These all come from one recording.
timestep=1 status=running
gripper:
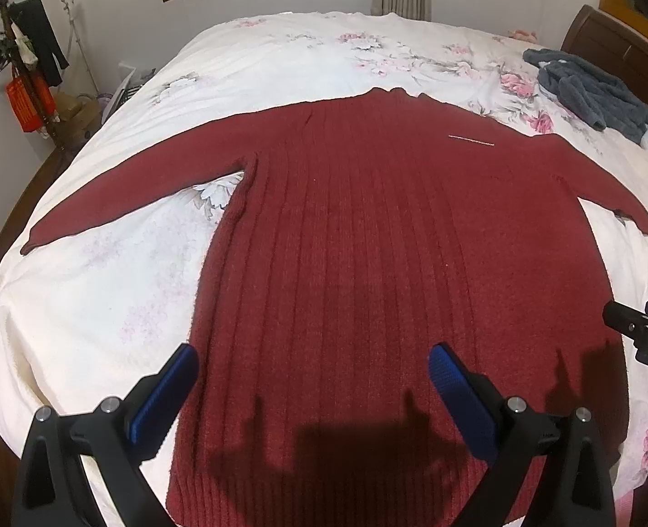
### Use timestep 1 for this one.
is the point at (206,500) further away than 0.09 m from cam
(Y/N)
Y.

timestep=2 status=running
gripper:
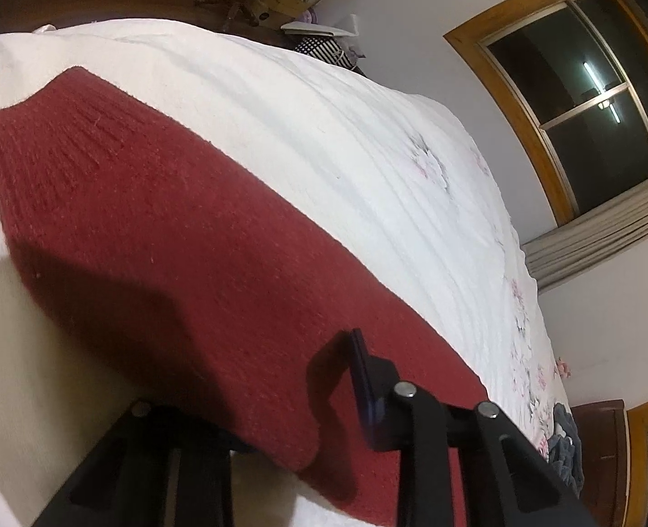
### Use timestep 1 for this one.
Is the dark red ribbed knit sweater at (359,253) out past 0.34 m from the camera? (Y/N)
N.

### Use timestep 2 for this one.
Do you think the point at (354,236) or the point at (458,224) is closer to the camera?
The point at (354,236).

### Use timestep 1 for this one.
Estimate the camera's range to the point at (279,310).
Approx. 0.214 m.

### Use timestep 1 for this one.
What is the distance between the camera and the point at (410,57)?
Approx. 0.621 m.

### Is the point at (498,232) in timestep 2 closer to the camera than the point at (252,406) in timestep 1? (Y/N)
N.

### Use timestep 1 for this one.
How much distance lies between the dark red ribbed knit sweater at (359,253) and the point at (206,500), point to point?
Approx. 0.238 m.

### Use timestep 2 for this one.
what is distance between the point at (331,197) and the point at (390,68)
Approx. 1.940 m.

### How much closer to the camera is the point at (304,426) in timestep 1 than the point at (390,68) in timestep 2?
1.386 m.

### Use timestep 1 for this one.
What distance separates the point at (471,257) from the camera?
Approx. 0.241 m.

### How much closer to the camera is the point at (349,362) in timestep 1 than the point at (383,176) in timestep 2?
0.083 m.

